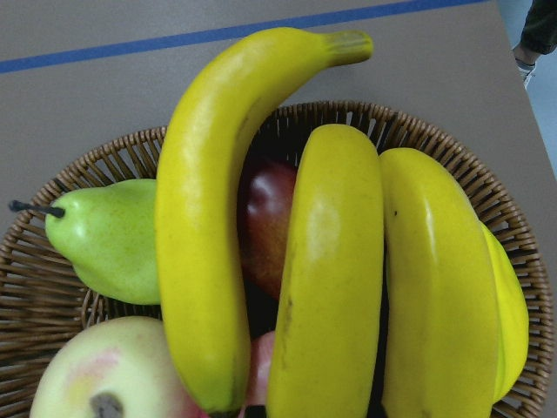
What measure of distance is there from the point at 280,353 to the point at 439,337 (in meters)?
0.053

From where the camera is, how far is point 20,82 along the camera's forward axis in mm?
293

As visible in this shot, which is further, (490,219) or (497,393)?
(490,219)

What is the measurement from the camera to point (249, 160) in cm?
18.1

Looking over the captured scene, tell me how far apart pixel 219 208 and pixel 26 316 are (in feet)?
0.524

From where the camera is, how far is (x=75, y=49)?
0.981 feet

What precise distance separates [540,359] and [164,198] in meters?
0.207

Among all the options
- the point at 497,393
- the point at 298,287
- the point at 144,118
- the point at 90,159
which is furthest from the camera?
the point at 144,118

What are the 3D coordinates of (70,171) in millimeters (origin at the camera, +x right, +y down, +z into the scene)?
(-122, -21, 235)

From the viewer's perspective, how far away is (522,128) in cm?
28.5

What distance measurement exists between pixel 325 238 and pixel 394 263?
3.5 cm

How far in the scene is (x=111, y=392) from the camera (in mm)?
171

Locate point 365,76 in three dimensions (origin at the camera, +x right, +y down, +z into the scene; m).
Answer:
(0.063, -0.096, 0.293)

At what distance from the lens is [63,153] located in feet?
0.921

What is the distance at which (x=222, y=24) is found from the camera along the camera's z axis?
303 millimetres

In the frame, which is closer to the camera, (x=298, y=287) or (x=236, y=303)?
(x=298, y=287)

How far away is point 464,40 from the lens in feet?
0.982

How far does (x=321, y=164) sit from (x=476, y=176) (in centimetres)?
14.5

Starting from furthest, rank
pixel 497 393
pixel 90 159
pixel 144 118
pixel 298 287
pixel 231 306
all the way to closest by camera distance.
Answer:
pixel 144 118 > pixel 90 159 > pixel 497 393 > pixel 231 306 > pixel 298 287

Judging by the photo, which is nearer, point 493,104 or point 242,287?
point 242,287

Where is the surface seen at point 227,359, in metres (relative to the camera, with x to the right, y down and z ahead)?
(-0.018, 0.054, 0.144)

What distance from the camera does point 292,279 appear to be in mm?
128

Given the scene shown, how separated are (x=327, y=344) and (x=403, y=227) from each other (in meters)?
0.051
